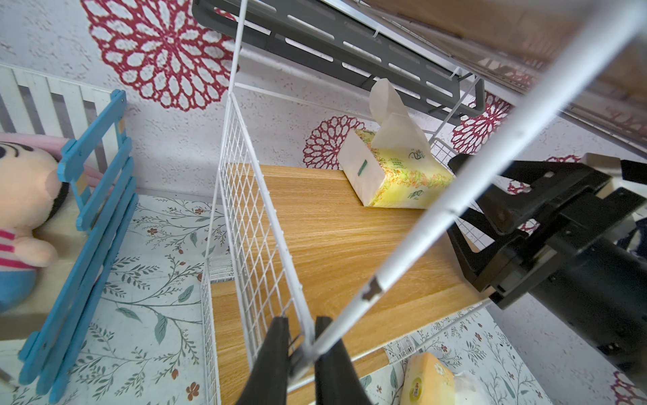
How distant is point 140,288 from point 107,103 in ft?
0.833

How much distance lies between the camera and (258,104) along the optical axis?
0.434 m

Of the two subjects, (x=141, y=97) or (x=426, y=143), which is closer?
(x=426, y=143)

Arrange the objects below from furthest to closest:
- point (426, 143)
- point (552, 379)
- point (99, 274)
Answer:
point (552, 379) > point (99, 274) > point (426, 143)

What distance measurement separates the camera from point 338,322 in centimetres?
6.8

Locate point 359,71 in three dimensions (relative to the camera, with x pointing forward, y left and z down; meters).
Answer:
(0.336, -0.076, -0.180)

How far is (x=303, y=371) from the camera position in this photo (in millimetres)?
77

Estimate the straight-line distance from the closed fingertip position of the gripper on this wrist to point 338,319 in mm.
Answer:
33

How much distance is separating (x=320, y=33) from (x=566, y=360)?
2.675 ft

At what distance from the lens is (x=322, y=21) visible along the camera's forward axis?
30.8 cm

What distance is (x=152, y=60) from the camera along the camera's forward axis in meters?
0.352

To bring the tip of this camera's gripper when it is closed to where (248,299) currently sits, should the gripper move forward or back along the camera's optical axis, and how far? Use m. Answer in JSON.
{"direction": "forward", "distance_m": 0.057}

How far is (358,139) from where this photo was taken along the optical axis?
0.263 metres

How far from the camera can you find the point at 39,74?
0.274m

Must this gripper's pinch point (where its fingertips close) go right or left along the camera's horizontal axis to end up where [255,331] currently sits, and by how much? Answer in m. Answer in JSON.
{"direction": "left", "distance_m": 0.032}

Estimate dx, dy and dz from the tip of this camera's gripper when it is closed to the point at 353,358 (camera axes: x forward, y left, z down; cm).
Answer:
(4.6, -2.9, 4.2)

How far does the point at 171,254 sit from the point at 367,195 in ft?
1.159

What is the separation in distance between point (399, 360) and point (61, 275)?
1.678 feet

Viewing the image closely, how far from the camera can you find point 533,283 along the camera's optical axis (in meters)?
0.164

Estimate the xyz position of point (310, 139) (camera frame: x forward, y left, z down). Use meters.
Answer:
(0.510, -0.005, -0.129)

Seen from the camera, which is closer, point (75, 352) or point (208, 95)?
point (75, 352)

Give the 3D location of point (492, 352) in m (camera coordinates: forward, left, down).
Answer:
(0.525, -0.430, 0.331)

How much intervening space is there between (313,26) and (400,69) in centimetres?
15.6

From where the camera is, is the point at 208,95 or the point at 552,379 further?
the point at 552,379

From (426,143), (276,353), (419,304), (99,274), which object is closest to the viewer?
(276,353)

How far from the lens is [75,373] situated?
10.39 inches

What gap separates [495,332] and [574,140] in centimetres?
47.1
